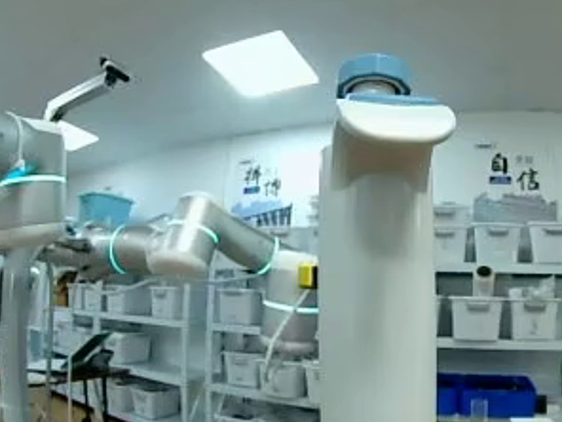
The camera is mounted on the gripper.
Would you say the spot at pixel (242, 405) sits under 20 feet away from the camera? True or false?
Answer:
true
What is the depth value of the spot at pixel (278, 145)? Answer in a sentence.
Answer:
The camera is separated from the spot at pixel (278, 145) by 11.4 feet.
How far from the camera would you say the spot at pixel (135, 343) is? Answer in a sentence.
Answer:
The depth at the spot at pixel (135, 343) is 10.6 feet.
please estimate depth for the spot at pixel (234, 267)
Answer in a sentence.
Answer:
The depth at the spot at pixel (234, 267) is 8.9 feet.
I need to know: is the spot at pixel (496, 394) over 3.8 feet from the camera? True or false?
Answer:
true
